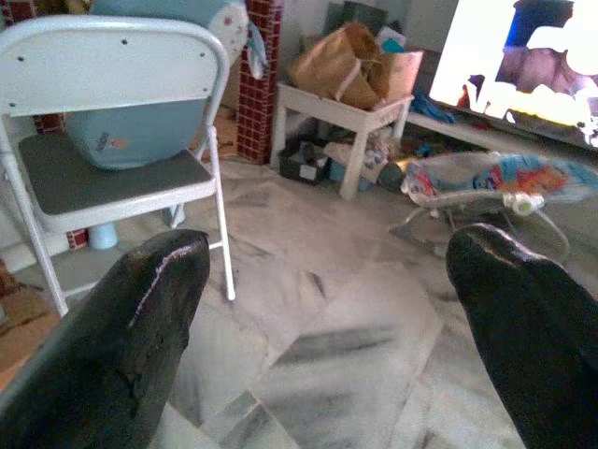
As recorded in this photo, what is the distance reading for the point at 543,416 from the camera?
0.069m

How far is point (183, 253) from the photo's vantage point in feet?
0.270

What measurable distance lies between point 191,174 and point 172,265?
2.892 feet

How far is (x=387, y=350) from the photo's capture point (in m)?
1.036

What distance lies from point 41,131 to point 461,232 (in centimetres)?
120.8

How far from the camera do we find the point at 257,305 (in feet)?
3.652

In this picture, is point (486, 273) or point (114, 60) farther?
point (114, 60)

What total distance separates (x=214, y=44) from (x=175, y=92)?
0.131m

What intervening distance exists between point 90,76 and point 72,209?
266mm

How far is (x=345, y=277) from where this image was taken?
1.259 m

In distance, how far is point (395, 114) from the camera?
1.722m

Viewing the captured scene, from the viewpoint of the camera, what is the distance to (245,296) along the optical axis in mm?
1135

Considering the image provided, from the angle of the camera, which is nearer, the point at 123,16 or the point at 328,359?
the point at 123,16

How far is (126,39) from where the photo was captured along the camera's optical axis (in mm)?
626

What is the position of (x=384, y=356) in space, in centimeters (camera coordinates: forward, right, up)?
(101.8, 22.8, -37.0)

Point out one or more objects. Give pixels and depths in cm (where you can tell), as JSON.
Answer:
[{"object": "red brick pillar", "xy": [255, 117]}, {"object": "crumpled brown paper bag", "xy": [341, 55]}, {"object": "baby bouncer", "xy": [495, 188]}, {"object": "small white worktop", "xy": [351, 112]}, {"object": "folding chair", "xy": [104, 122], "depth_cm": 75.0}, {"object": "bright TV screen", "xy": [522, 65]}]

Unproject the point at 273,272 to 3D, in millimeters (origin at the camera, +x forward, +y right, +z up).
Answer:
(1239, -86, -174)

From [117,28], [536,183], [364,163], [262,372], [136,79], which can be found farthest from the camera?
[364,163]
